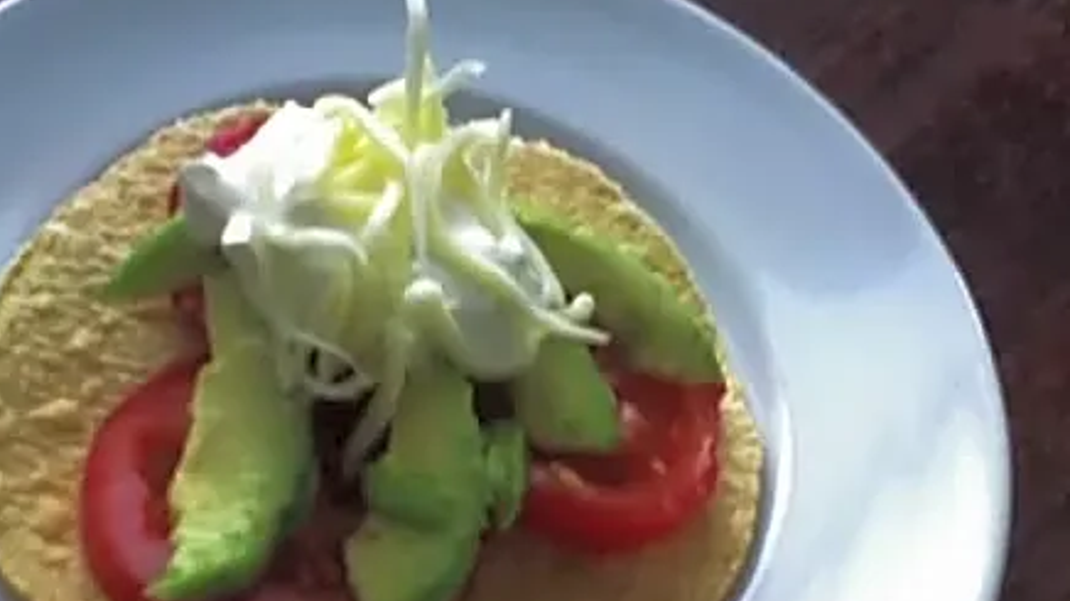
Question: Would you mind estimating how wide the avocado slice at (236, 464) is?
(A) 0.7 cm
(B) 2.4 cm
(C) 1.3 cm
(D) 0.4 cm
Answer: B

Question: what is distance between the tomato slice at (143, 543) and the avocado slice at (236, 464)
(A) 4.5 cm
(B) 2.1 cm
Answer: B

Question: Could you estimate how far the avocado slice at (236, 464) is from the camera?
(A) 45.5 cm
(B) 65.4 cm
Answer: B

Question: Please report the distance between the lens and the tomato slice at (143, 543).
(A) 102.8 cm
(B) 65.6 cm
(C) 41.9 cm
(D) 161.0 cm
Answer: B

